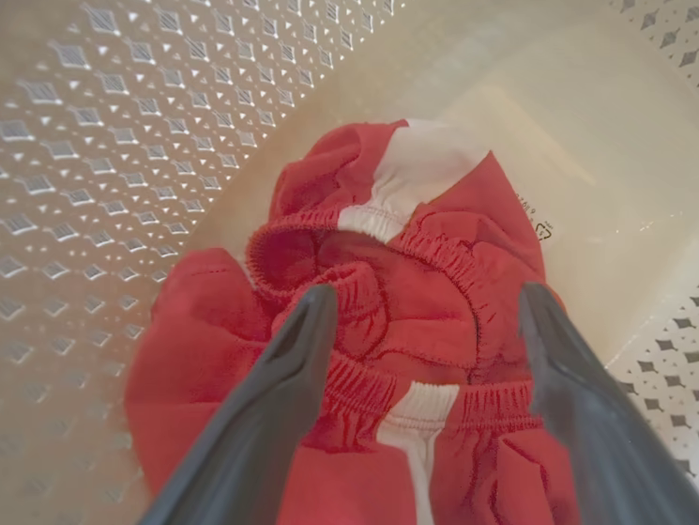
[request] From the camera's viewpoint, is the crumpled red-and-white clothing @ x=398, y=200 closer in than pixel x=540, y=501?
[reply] No
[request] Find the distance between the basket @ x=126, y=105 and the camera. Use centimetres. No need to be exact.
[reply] 15 cm
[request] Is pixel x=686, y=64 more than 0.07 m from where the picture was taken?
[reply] Yes
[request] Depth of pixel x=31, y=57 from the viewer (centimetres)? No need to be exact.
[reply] 12 cm
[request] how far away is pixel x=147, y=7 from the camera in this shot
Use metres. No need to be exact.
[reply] 0.13 m
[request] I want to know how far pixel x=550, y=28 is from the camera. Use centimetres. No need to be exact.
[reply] 20 cm
